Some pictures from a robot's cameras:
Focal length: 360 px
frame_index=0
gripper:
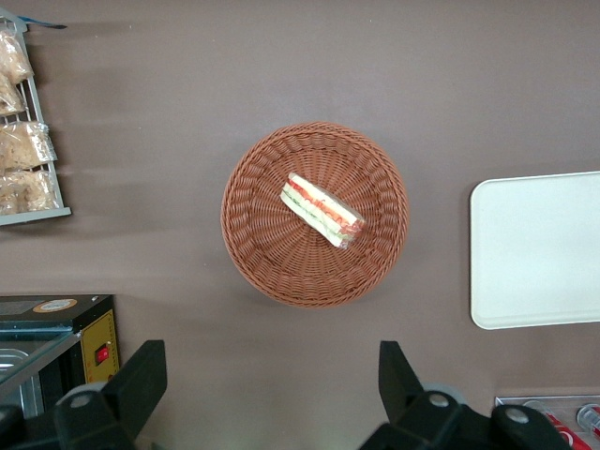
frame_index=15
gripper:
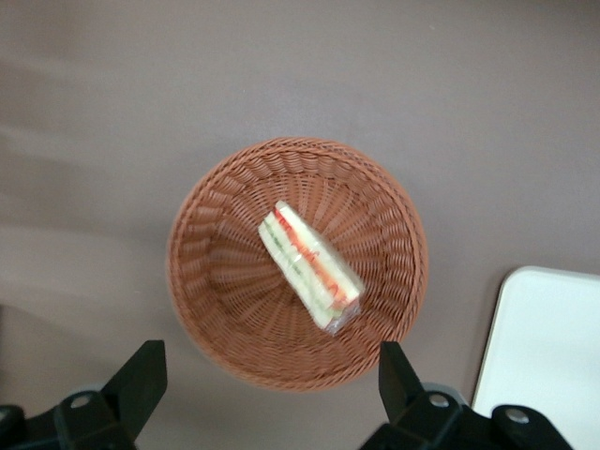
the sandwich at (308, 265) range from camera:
36.3cm
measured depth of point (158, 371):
14.2cm
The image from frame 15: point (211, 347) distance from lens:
42.6cm
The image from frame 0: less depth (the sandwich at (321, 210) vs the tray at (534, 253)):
The sandwich
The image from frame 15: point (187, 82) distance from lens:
43.4cm
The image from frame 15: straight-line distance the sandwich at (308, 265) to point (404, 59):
27.6cm
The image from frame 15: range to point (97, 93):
43.4cm
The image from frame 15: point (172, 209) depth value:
45.5cm
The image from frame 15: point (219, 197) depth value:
41.9cm
